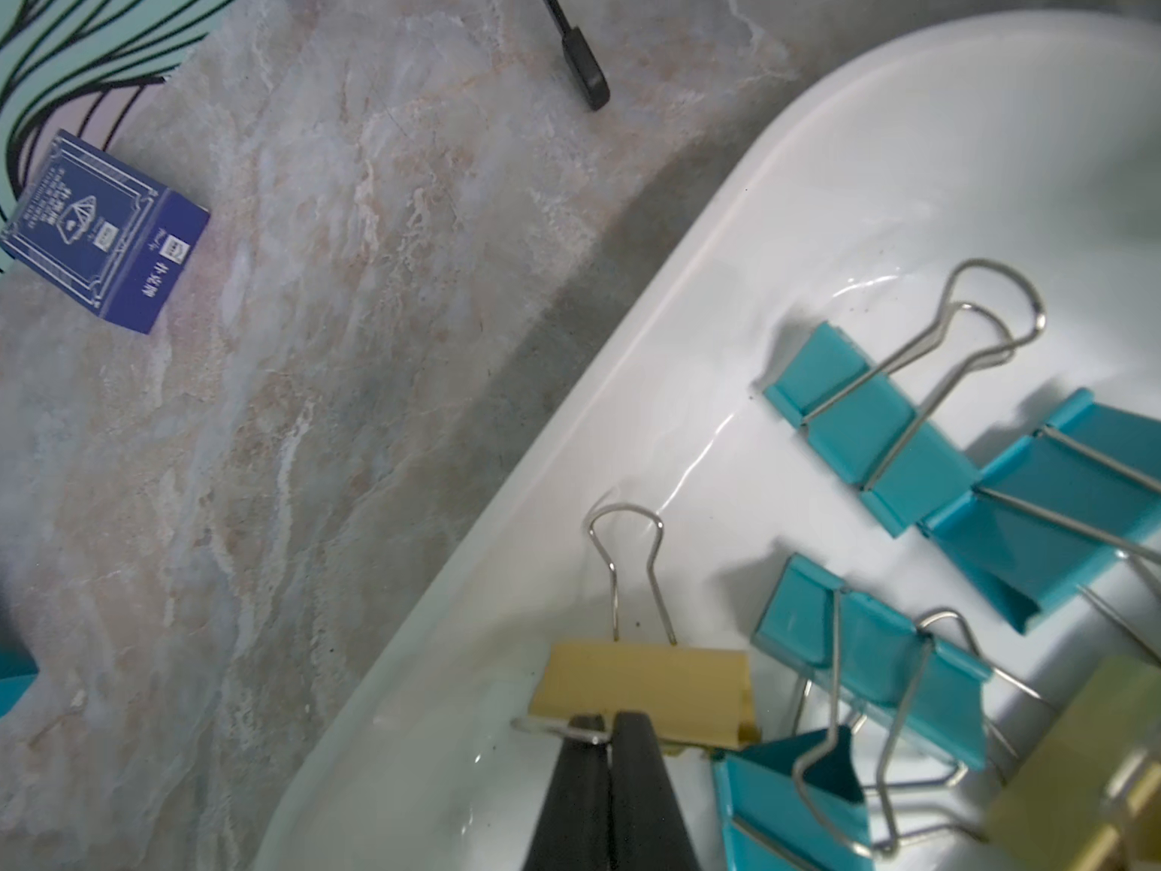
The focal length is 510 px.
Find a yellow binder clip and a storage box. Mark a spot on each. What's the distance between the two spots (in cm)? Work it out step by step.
Yellow binder clip: at (604, 690), depth: about 12.8 cm
Storage box: at (103, 229), depth: about 22.1 cm
Offset across the image: about 26.5 cm
Depth offset = 22.1 - 12.8 = 9.3 cm
Total distance = sqrt(offset across the image^2 + depth offset^2) = sqrt(26.5^2 + 9.3^2) = 28.1 cm
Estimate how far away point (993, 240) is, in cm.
12.5
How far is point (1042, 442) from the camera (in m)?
0.126
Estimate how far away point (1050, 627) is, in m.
0.127
